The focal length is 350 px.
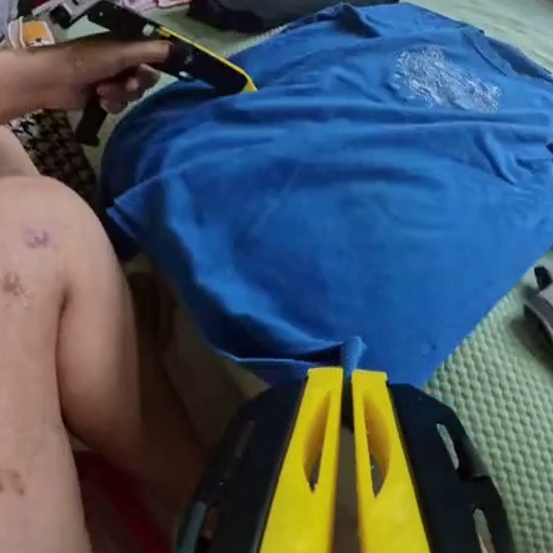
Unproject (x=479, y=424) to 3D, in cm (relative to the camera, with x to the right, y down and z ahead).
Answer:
(10.7, 7.5, 15.2)

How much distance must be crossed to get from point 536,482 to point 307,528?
0.16 meters

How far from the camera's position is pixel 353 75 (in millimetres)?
323

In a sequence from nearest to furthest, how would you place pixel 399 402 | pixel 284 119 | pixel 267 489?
1. pixel 267 489
2. pixel 399 402
3. pixel 284 119

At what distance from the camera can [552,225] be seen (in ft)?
0.69

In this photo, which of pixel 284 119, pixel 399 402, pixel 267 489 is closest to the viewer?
pixel 267 489

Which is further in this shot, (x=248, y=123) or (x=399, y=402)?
(x=248, y=123)

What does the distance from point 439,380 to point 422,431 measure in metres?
0.10

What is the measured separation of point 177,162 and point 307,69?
0.16m

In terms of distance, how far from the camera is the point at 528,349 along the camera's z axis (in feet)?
0.55

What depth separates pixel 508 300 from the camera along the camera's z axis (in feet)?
0.61

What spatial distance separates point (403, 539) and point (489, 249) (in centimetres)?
19.8

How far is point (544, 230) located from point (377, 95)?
191 mm

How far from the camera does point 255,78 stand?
1.145 ft

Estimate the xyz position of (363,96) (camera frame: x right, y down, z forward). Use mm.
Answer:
(70, -168, 306)

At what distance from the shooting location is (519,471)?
13.4 cm

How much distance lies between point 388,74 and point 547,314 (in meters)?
0.28

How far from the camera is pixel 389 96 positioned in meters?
0.30

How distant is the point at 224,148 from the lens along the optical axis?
0.28 m

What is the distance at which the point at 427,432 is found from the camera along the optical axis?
7.7cm

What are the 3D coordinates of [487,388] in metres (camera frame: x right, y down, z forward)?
(0.115, 0.056, 0.160)

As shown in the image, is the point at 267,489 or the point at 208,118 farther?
the point at 208,118
